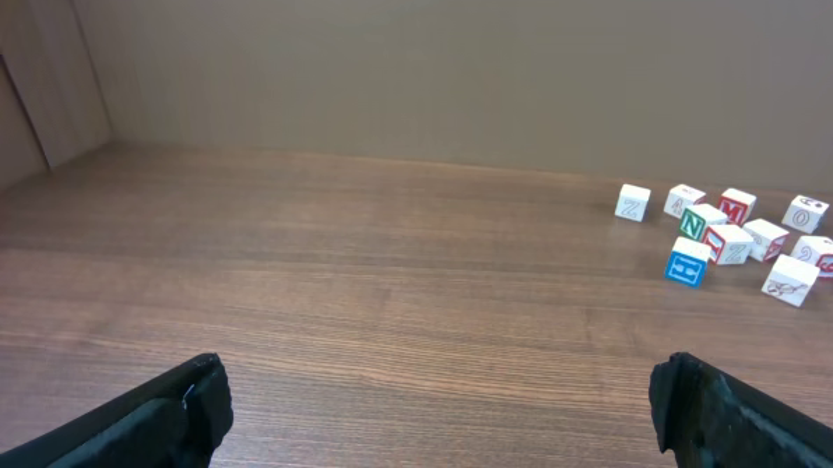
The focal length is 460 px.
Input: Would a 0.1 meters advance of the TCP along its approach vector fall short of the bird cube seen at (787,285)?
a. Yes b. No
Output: a
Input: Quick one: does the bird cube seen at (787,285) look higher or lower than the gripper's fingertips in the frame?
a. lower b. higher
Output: b
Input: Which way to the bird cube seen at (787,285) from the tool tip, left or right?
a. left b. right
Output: b
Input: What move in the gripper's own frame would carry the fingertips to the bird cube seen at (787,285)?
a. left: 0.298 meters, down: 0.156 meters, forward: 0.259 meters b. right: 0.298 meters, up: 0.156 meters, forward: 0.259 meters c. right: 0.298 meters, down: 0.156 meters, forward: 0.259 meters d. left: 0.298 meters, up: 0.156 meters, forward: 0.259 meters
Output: c
